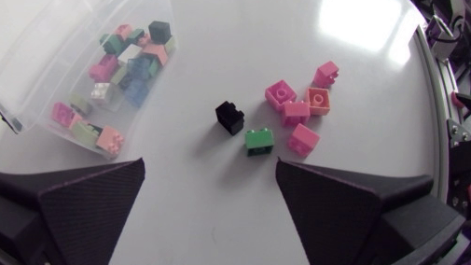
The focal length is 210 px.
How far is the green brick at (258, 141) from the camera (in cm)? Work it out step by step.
True size ≈ 3.2 cm
Edge pixels: (245, 143), (273, 140)
Size in the image = √((273 - 245)² + (143 - 140)²) = 28 px
Depth = focal length × true size / size in the image = 210 × 3.2 / 28 = 24.0 cm
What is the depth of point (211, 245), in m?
0.209
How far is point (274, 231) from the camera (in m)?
0.206
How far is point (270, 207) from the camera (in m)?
0.221
